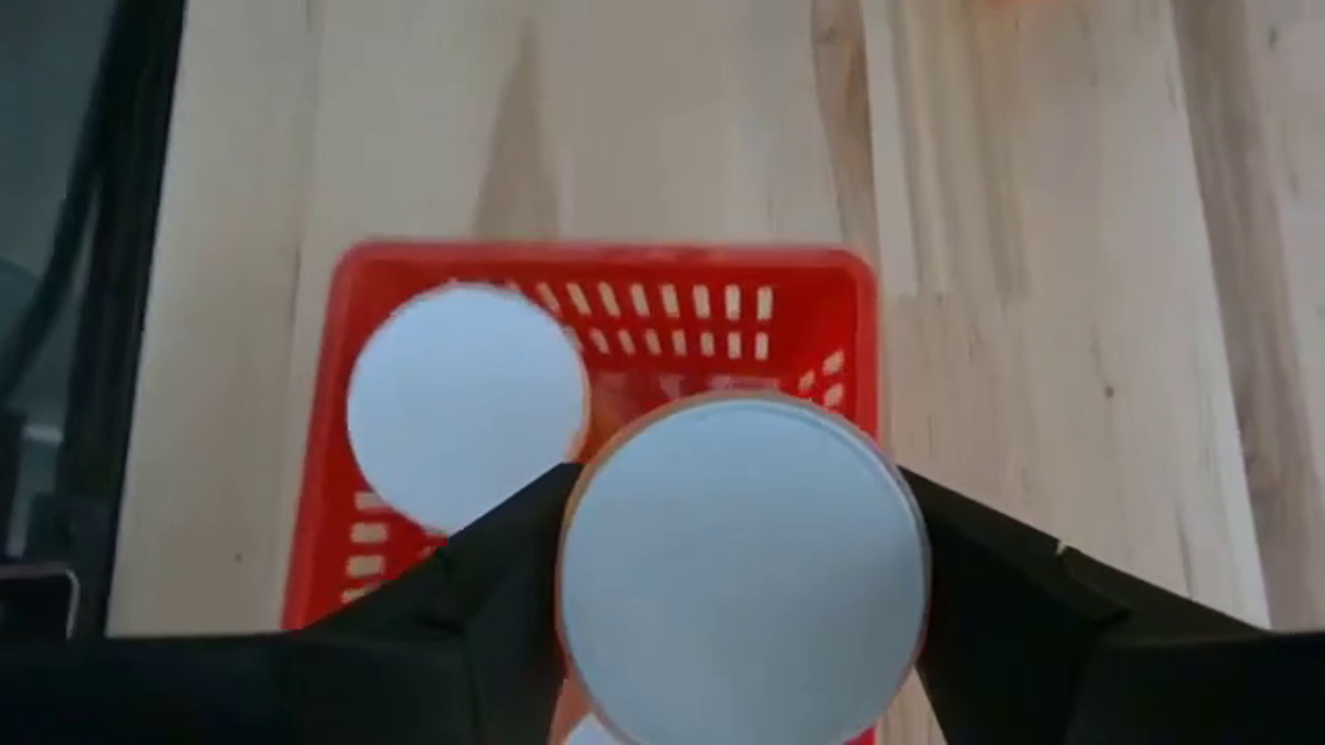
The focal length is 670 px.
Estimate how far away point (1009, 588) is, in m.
0.069
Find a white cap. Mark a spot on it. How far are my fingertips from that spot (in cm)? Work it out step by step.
Where the fingertips would meet: pixel (739, 488), depth ≈ 10.9 cm
White cap: pixel (742, 588), depth ≈ 8.1 cm
Ahead = object depth - fingertip depth = 8.1 - 10.9 = -2.8 cm
Right of the fingertips ≈ -0.2 cm
Down from the fingertips ≈ 0.7 cm
Straight-line distance = √(ahead² + right² + down²) = √((-2.8)² + (-0.2)² + 0.7²) = 2.9 cm
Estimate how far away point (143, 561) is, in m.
0.195
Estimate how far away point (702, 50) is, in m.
0.206
